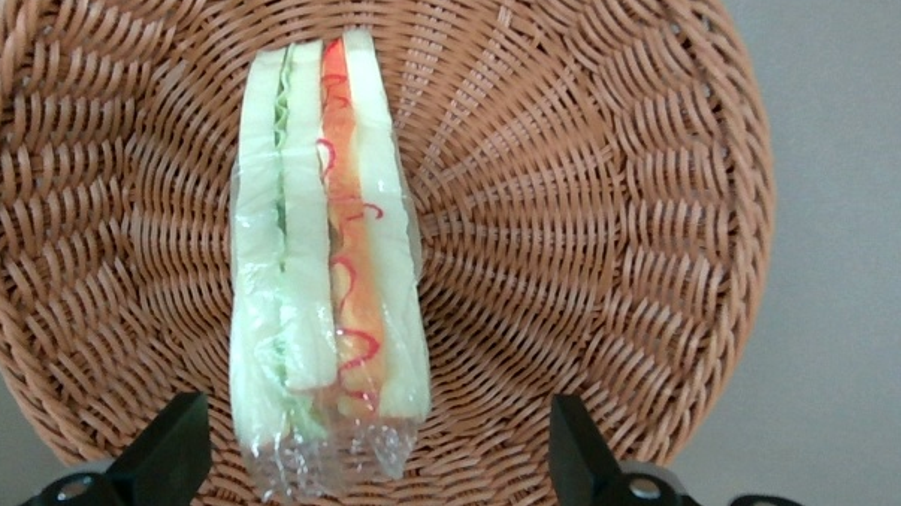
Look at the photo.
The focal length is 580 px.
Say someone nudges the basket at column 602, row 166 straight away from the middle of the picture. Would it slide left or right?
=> right
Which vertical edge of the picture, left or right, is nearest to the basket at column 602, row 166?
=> right
